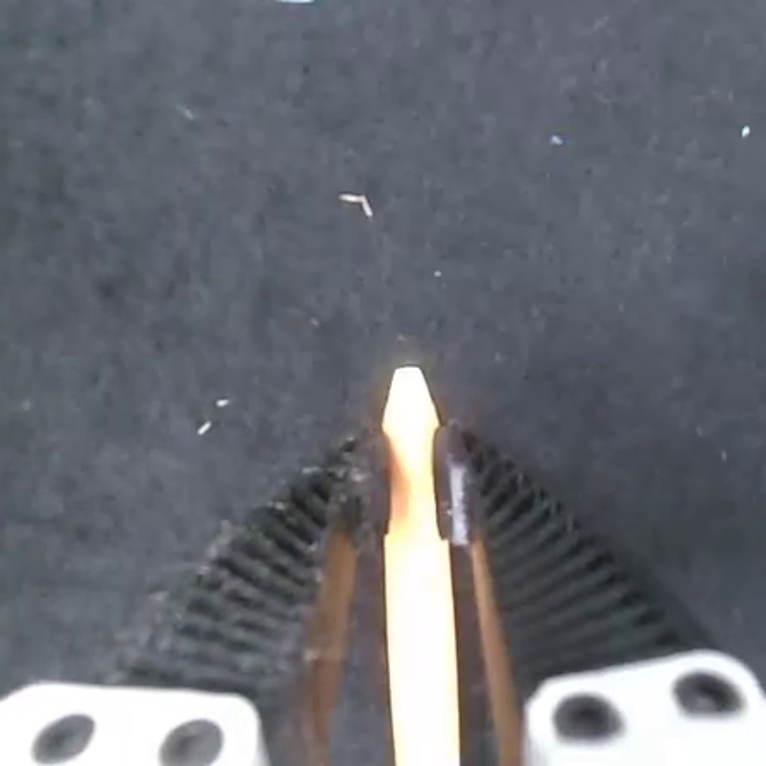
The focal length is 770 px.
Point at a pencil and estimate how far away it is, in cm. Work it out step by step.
Pixel: (414, 404)
Opposite edges: (384, 568), (450, 565)
Apparent size = sqrt((450 - 384)**2 + (568 - 565)**2) = 66 px
Actual size ~ 1.1 cm
Depth = focal length * actual size / apparent size = 770 * 1.1 / 66 = 12.8 cm
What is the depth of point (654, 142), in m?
0.11
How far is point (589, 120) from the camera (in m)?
0.11
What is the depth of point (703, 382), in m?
0.12
